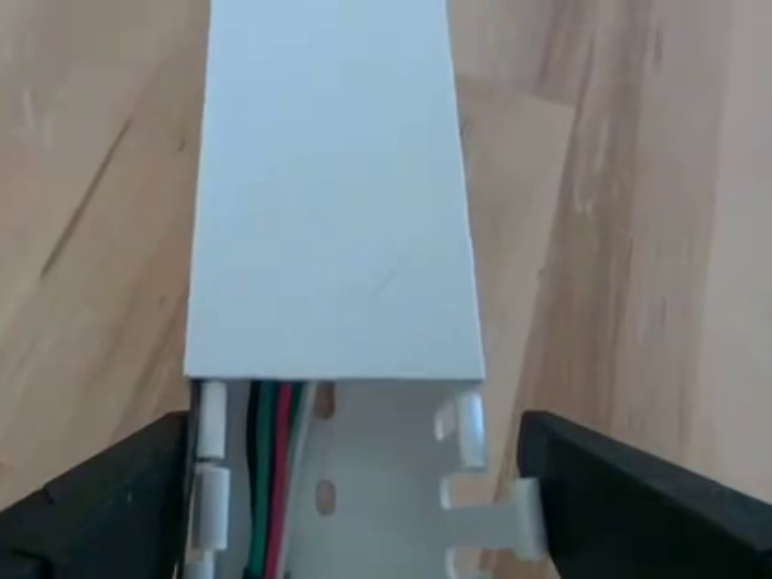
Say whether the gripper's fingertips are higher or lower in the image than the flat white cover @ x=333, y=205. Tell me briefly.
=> In the image, the gripper's fingertips appear lower than the flat white cover @ x=333, y=205.
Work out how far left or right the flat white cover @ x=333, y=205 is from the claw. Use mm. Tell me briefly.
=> About 7 millimeters to the left.
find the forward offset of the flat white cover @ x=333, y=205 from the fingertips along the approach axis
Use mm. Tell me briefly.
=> 10 millimeters ahead.
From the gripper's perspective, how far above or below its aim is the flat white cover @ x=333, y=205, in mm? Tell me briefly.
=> Just 42 millimeters up.
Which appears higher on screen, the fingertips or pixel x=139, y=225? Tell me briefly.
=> In the photo, pixel x=139, y=225 appears higher than the fingertips.
